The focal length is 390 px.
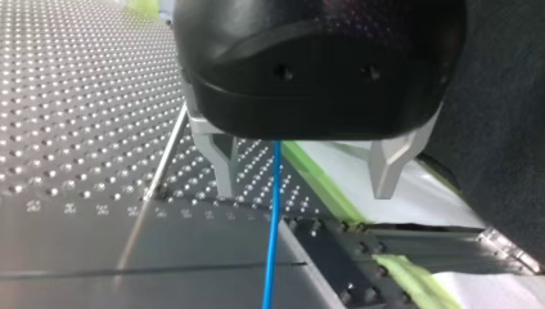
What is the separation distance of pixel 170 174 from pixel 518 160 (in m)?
0.576

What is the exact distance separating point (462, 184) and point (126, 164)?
645 millimetres

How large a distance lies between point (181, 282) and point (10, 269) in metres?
0.088

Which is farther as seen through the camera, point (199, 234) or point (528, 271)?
point (528, 271)

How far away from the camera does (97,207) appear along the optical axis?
0.854 feet

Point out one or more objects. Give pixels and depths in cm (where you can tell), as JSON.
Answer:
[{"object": "blue cable", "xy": [276, 213]}, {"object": "post", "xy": [167, 151], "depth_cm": 28.7}]

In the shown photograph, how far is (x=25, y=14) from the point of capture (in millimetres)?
507

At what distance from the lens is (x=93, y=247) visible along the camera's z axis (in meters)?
0.230

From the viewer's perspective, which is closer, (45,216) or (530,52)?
(45,216)

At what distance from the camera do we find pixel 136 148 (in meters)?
0.348

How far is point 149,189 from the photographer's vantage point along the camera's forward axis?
0.299 m

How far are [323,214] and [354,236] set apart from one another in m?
0.038

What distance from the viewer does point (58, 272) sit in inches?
8.10

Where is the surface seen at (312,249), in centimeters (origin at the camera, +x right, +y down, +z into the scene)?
(3.0, 6.9, 32.9)

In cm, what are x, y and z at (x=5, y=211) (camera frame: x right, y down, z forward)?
(-15.5, 2.6, 22.3)

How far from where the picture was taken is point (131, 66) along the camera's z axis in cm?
52.0

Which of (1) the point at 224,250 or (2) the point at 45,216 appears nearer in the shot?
(2) the point at 45,216

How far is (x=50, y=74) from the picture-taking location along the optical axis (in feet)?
1.293
